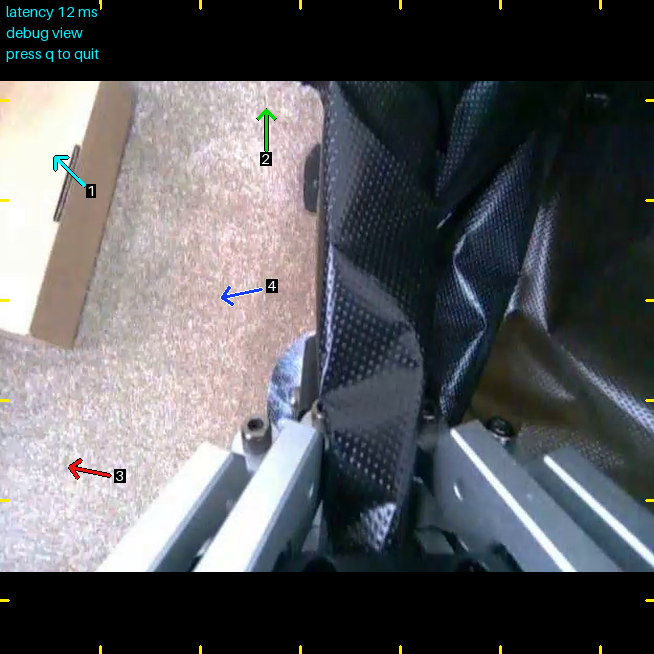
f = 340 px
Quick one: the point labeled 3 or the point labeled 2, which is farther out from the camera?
My answer is the point labeled 2.
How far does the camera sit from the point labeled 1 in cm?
The camera is 25.4cm from the point labeled 1.
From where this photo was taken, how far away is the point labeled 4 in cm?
About 32.3cm.
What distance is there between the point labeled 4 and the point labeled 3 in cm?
It comes to 16.3cm.
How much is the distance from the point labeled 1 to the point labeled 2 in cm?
19.3cm or so.
